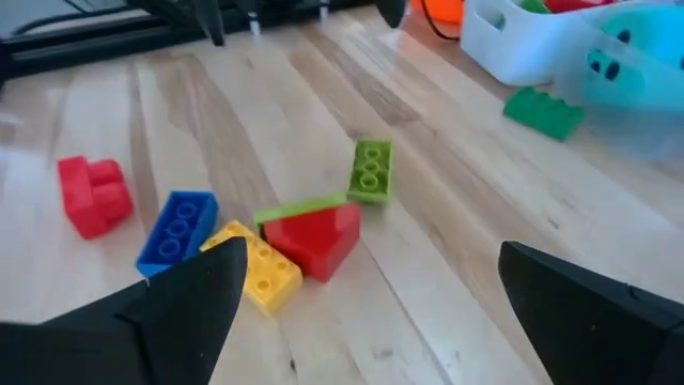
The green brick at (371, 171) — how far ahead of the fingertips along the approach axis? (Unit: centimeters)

16.6

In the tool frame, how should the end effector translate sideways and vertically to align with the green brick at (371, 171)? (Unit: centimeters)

1.2 right and 2.4 down

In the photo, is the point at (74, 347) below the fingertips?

yes

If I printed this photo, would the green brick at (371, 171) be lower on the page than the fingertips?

no

